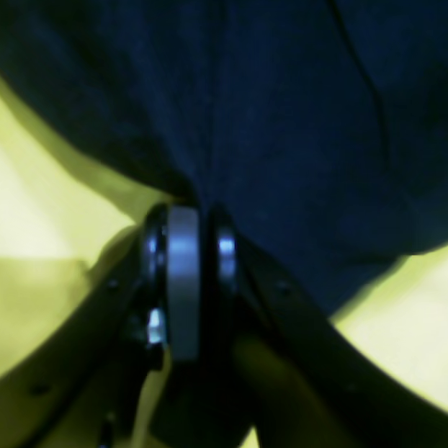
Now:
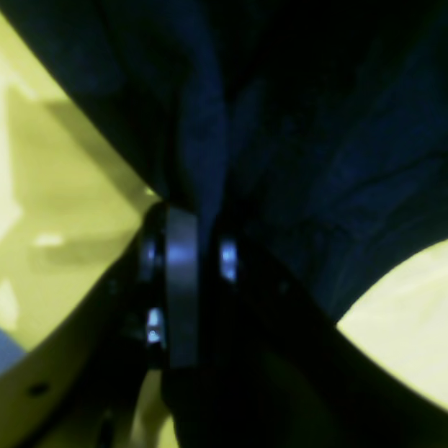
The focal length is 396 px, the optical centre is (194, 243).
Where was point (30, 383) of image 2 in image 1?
on the gripper
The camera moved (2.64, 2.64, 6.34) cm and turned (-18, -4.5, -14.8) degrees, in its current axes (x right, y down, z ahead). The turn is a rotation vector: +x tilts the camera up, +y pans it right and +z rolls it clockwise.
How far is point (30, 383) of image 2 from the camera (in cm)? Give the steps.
Same point in image 1: it moves with the camera, so can't triangulate
Depth by eye: about 5.7 cm
